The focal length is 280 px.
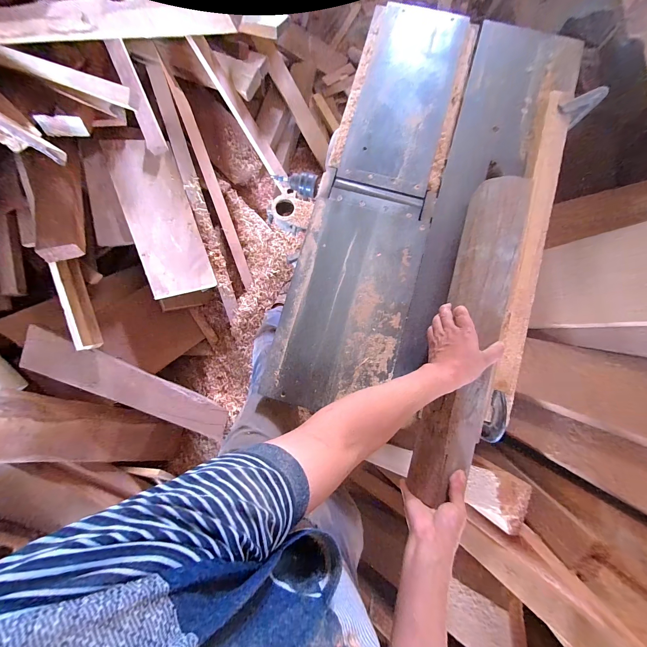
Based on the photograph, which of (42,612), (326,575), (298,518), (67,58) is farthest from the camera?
(67,58)

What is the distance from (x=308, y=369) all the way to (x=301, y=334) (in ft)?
0.25

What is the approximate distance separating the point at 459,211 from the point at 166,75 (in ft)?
3.48

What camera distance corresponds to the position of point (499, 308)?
0.50 meters

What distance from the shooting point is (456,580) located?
64.8 centimetres

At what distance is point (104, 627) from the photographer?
119 mm

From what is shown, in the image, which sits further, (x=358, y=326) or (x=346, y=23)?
(x=346, y=23)

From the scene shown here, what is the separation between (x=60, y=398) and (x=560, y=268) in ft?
4.85

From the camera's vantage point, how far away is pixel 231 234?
3.603ft

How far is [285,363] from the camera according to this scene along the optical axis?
59.0 centimetres

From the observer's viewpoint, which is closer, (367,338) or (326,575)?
(326,575)

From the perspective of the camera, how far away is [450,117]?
66.0cm

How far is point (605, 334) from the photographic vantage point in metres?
0.61

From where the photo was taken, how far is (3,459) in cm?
79.5

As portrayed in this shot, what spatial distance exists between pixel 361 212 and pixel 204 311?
2.686 feet

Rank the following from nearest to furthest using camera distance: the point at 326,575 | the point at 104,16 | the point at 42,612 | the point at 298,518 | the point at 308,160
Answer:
the point at 42,612 → the point at 298,518 → the point at 326,575 → the point at 104,16 → the point at 308,160

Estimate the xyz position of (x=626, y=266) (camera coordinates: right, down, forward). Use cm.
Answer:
(65.8, -12.4, 60.6)

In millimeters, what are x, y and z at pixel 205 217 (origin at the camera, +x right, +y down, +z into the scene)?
(-443, -397, 1046)

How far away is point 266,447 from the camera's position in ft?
0.84

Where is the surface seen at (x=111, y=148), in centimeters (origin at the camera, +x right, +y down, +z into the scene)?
(-68.4, -56.7, 90.2)

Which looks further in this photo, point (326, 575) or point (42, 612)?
point (326, 575)

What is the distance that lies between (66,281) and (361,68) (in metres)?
0.99

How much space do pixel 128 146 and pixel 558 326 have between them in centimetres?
138.5
